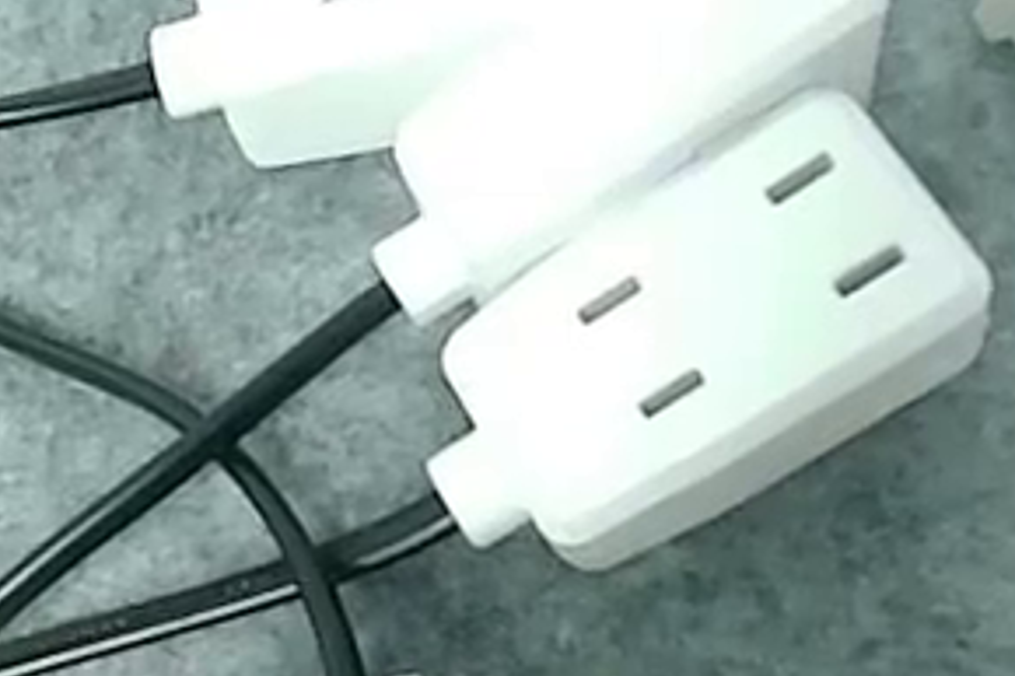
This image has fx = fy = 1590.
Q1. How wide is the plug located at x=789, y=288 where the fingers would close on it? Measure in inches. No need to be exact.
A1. 1 in.

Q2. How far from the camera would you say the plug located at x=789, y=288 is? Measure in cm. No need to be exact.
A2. 14 cm.

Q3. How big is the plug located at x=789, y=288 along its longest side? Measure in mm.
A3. 49 mm.

